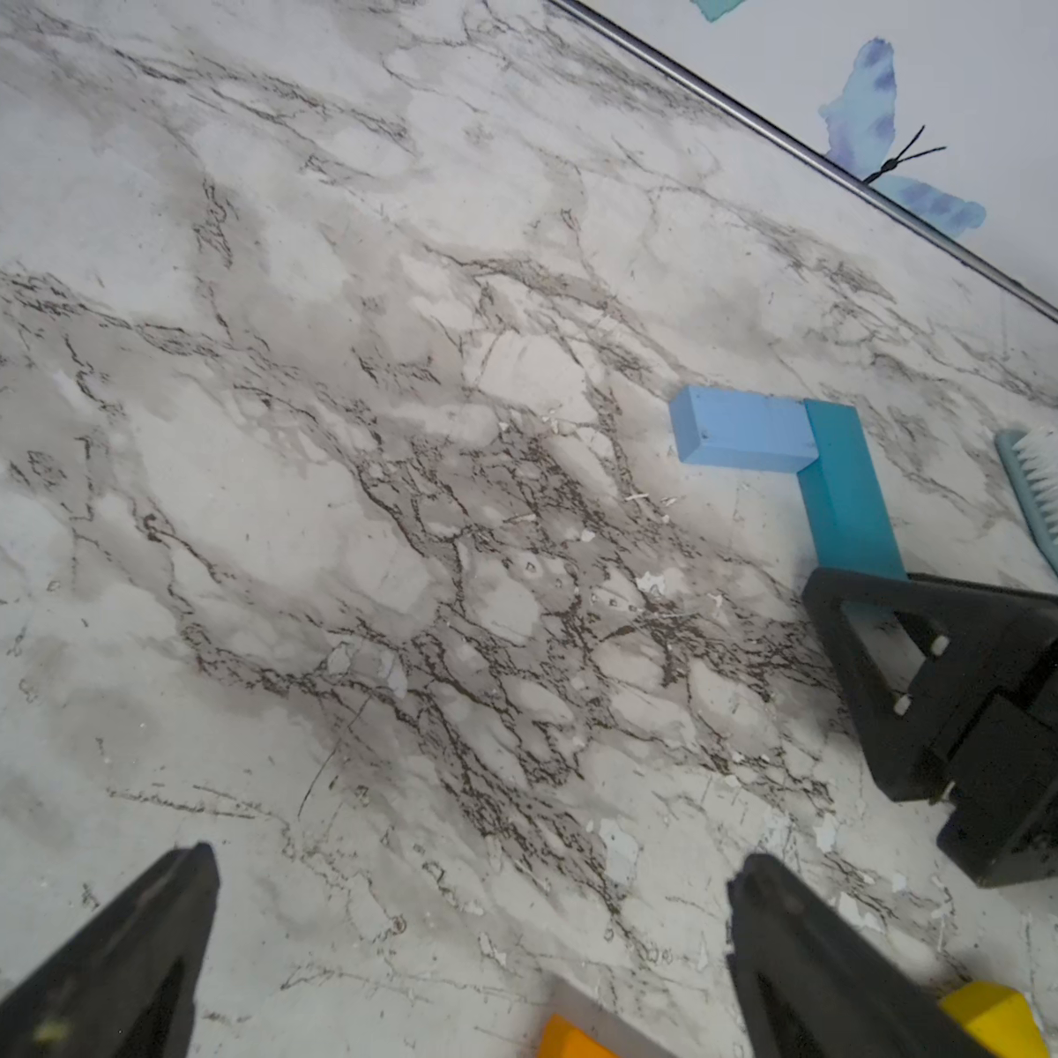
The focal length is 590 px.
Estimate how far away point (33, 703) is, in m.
0.164
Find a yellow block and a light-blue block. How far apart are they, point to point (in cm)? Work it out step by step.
Yellow block: pixel (987, 1008), depth: about 18.7 cm
Light-blue block: pixel (734, 428), depth: about 25.0 cm
Gap across the image: about 18.9 cm
Depth gap = 25.0 - 18.7 = 6.3 cm
Straight-line distance = sqrt(gap across the image^2 + depth gap^2) = sqrt(18.9^2 + 6.3^2) = 19.9 cm
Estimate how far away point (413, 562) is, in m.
0.208
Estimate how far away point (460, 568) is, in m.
0.211
